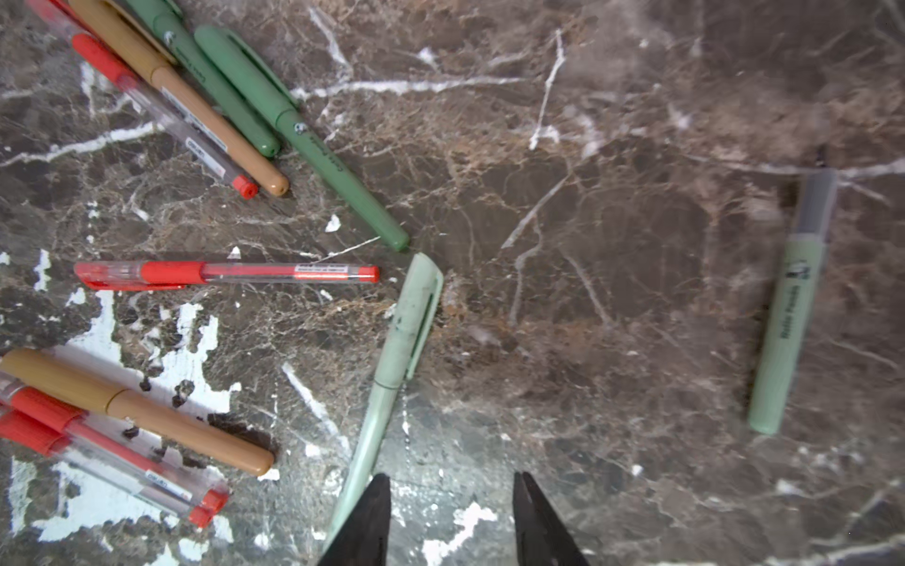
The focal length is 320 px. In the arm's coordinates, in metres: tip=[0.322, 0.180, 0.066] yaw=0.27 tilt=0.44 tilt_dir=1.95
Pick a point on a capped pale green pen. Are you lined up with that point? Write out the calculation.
Capped pale green pen: at (392, 387)
Spot straight below the gripper: (466, 393)
Offset right in the picture ≈ -0.034 m
Offset up in the picture ≈ 0.005 m
Picture right, in the arm's axes = (cos(yaw), sin(yaw)) = (cos(0.27), sin(0.27)) = (0.964, 0.267)
Picture up, in the arm's axes = (-sin(yaw), cos(yaw)) = (-0.267, 0.964)
Move = offset right × picture right + offset up × picture up = -0.034 × (0.964, 0.267) + 0.005 × (-0.267, 0.964) = (-0.034, -0.004) m
Target = tip + move = (0.322, 0.180) + (-0.034, -0.004) = (0.288, 0.176) m
Length of the move = √((-0.034)² + (-0.004)²) = 0.034 m
Lined up (within 0.02 m)? 0.034 ≥ 0.02, so no
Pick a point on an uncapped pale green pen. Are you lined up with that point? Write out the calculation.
Uncapped pale green pen: at (793, 304)
Spot straight below the gripper: (466, 393)
Offset right in the picture ≈ 0.140 m
Offset up in the picture ≈ 0.042 m
Picture right, in the arm's axes = (cos(yaw), sin(yaw)) = (cos(0.27), sin(0.27)) = (0.964, 0.267)
Picture up, in the arm's axes = (-sin(yaw), cos(yaw)) = (-0.267, 0.964)
Move = offset right × picture right + offset up × picture up = 0.140 × (0.964, 0.267) + 0.042 × (-0.267, 0.964) = (0.124, 0.078) m
Target = tip + move = (0.322, 0.180) + (0.124, 0.078) = (0.446, 0.258) m
Length of the move = √(0.124² + 0.078²) = 0.146 m
Lined up (within 0.02 m)? 0.146 ≥ 0.02, so no
